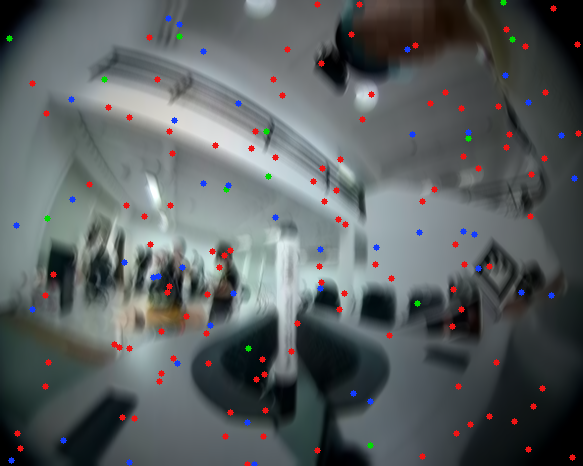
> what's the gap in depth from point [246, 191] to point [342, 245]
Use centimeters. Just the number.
43
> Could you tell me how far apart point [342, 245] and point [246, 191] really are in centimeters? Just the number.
238
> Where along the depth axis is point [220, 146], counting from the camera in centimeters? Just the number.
159
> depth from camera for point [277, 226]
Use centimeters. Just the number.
447
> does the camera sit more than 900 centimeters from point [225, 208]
no
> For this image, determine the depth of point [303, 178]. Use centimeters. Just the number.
249
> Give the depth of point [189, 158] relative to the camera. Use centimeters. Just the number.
196
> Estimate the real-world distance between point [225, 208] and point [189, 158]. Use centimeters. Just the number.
182
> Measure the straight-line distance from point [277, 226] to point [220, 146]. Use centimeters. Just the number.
304
